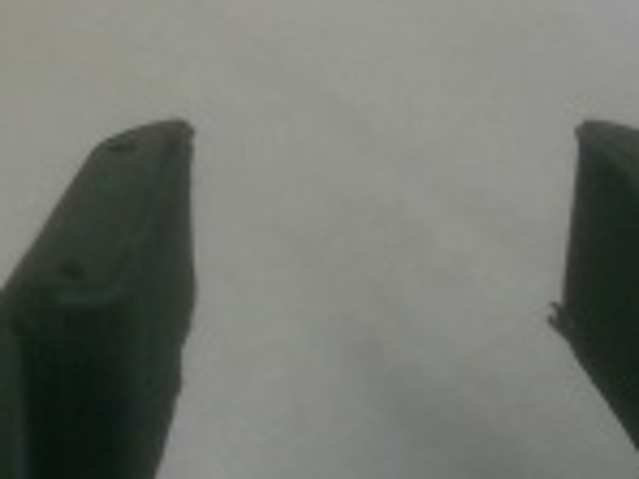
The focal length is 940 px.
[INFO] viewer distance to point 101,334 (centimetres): 7.0
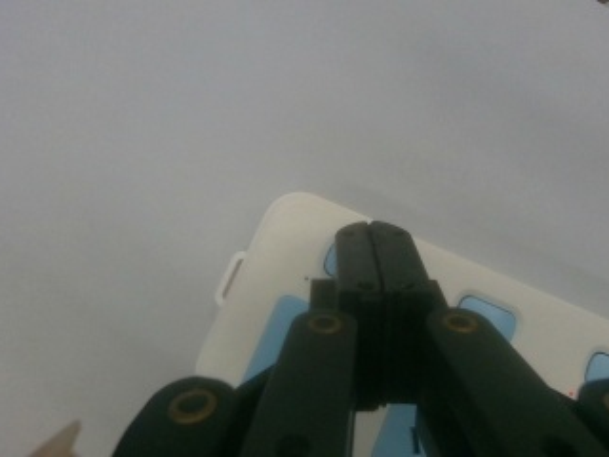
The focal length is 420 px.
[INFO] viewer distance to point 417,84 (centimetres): 16.4
